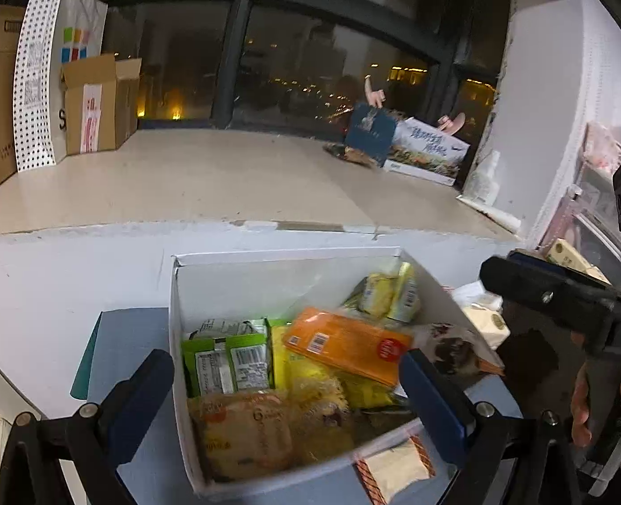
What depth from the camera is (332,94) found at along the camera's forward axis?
2.485 feet

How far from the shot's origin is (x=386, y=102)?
0.824 meters

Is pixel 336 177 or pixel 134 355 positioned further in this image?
pixel 336 177

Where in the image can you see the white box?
(185, 319)

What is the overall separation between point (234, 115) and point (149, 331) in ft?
2.175

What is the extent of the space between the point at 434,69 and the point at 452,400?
1093 millimetres

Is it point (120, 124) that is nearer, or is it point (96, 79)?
point (96, 79)

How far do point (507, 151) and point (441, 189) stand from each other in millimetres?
258

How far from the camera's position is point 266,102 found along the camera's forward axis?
2.365 feet

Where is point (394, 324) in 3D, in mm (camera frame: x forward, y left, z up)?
(277, -91, -76)

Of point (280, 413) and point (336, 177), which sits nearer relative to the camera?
point (280, 413)

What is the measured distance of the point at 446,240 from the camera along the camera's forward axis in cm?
43.9

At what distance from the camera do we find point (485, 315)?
1.119ft

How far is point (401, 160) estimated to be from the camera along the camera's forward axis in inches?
26.64

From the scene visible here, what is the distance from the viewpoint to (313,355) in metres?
0.258

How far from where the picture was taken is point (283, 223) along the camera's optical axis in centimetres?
32.1

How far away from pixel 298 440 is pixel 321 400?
0.046 meters

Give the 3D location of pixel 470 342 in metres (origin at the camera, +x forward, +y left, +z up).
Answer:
(0.206, -0.145, -0.076)
